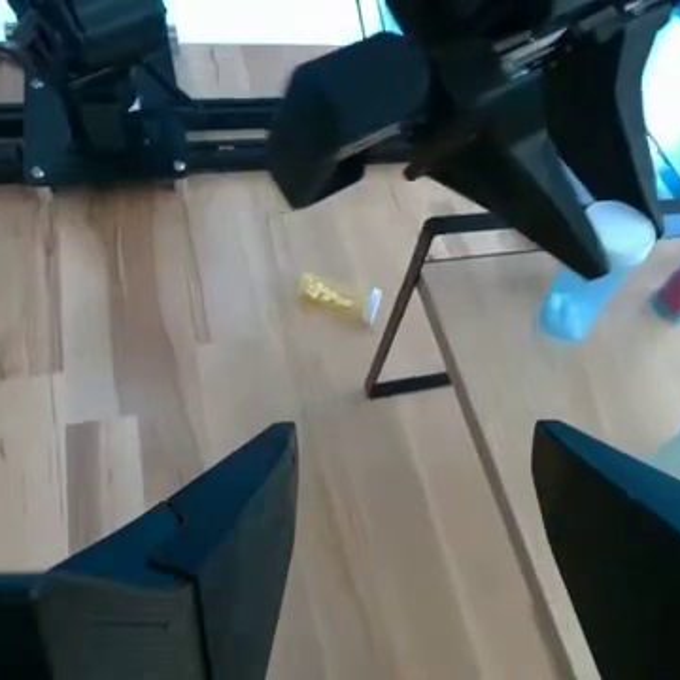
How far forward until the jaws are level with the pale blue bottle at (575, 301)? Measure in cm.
19.2 cm.

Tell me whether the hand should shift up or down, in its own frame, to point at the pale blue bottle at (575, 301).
Down.

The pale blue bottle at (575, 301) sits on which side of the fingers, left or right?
Right.

